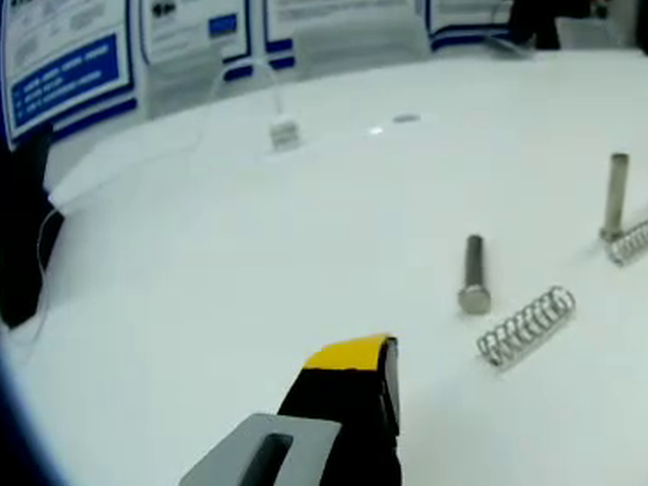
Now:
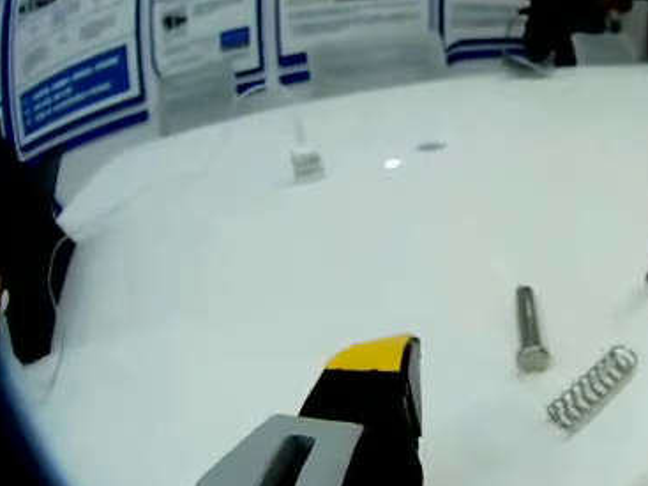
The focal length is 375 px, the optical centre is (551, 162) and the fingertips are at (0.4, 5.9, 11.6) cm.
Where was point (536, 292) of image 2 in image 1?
[487, 240]
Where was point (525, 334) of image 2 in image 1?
[470, 279]
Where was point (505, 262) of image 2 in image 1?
[463, 217]
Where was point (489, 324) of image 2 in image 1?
[439, 270]
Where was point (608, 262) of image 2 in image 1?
[564, 218]
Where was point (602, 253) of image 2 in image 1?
[559, 210]
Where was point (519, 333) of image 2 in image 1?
[465, 276]
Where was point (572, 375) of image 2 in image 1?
[509, 313]
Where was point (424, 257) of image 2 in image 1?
[387, 214]
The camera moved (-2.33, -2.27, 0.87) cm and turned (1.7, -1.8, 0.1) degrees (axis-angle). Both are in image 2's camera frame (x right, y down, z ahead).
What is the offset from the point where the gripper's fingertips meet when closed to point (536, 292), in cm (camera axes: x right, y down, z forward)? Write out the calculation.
Same point in image 1: (487, 240)
Lens distortion: small
Without the rotation = (487, 240) rotated by (-1.7, 1.8, -0.1) degrees = (499, 251)
Parallax in y = 251 − 292 = -41 px
Pixels from centre = 251 − 162 = 89 px
Depth = (focal length × move down − pixels from centre × move ahead) ÷ parallax = (375 × (-2.27) − 89 × 0.87) ÷ (-41) = (-851.25 − 77.43) ÷ (-41) = -928.68 ÷ (-41) = 22.7 cm
Right of the camera ≈ -0.9 cm
Down from the camera ≈ 8.2 cm
From the fingertips = (right, down, depth) − fingertips = (-0.9, 8.2, 22.7) − (0.4, 5.9, 11.6) = (-1.3, 2.3, 11.1) cm
Would the fingertips close on that exact spot? no
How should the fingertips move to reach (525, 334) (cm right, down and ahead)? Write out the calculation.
Same point in image 1: (470, 279)
Lens distortion: too large to triangulate
Depth by eye ≈ 17.4 cm
Right of the camera ≈ -1.3 cm
Down from the camera ≈ 8.7 cm
From the fingertips = (right, down, depth) − fingertips = (-1.3, 8.7, 17.4) − (0.4, 5.9, 11.6) = (-1.7, 2.8, 5.8) cm
Would the fingertips close on that exact spot? no
